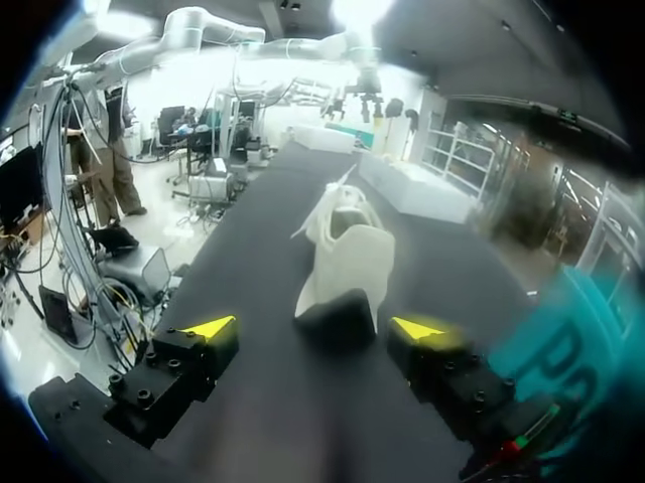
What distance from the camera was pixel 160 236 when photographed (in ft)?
4.686

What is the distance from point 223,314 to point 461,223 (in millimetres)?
731

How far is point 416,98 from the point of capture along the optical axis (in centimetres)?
362.8

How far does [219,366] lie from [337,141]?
1398 mm

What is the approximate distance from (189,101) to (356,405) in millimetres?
5265

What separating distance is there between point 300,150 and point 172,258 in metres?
1.133

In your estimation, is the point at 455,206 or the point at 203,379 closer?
the point at 203,379

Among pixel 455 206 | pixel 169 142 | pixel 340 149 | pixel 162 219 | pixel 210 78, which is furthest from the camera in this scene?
pixel 169 142

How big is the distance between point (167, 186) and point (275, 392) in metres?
3.003

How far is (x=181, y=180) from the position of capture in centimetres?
246.7

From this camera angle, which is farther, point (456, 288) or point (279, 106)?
point (279, 106)

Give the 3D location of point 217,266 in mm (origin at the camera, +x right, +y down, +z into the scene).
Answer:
(-133, 32, 265)

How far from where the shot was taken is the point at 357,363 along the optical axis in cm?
18.3

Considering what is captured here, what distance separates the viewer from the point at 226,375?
0.491 feet

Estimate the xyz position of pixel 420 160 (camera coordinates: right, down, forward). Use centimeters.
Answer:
(252.4, -198.3, 440.4)

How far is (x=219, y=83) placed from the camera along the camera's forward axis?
58.47 inches

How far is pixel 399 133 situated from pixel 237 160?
12.134ft

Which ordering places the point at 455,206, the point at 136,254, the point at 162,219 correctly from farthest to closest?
the point at 162,219 > the point at 136,254 > the point at 455,206

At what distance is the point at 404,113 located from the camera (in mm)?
3836

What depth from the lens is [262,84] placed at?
149.7cm

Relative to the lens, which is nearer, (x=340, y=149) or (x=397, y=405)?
(x=397, y=405)

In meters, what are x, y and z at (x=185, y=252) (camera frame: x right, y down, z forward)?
(-0.950, 0.068, 1.352)

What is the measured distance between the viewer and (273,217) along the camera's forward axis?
403 mm
